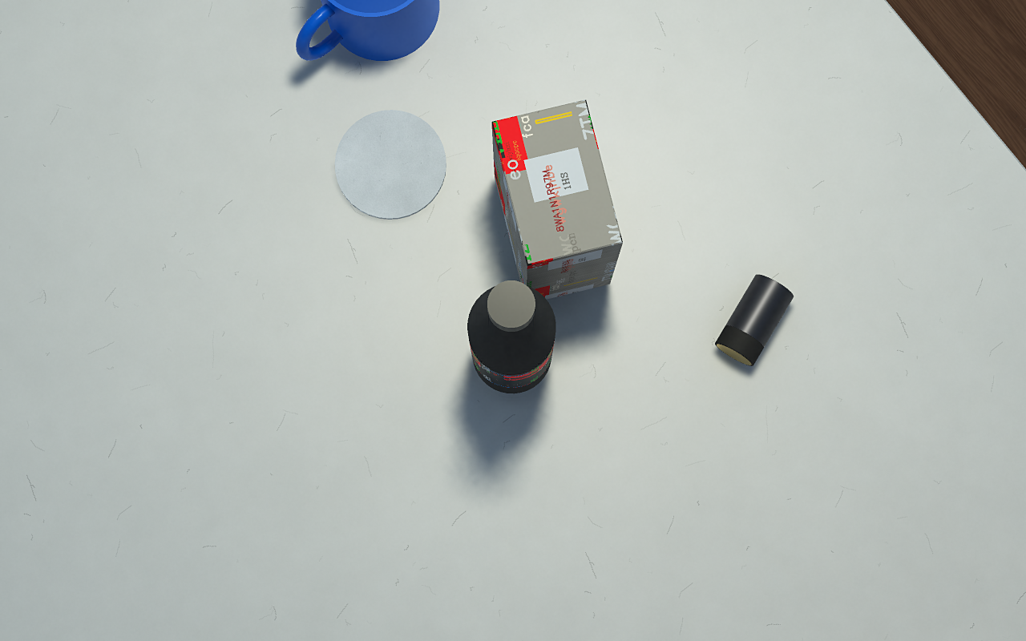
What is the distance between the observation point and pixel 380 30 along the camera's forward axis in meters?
1.24

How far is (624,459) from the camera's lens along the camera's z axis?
1269mm

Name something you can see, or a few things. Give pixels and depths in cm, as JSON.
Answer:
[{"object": "coaster", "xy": [390, 164], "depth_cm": 130.0}, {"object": "mug", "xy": [370, 29], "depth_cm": 124.2}]

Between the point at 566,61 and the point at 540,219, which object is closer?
the point at 540,219

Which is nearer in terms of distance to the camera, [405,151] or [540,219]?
[540,219]

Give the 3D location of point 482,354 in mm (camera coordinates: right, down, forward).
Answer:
(-21, 23, 1137)

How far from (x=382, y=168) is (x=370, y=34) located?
0.345 ft

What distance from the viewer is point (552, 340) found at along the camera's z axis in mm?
1142

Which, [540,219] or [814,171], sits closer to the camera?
[540,219]

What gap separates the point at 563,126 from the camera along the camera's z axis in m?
1.14

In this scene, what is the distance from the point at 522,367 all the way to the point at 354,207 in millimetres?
237

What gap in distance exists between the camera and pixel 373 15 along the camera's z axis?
1215mm

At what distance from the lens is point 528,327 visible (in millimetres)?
1082

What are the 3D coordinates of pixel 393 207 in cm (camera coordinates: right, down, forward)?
(-9.1, -8.7, 129.5)

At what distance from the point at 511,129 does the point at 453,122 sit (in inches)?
6.82

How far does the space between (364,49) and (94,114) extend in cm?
21.6

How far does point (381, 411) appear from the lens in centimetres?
127.5

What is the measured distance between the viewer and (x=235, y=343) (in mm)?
1283
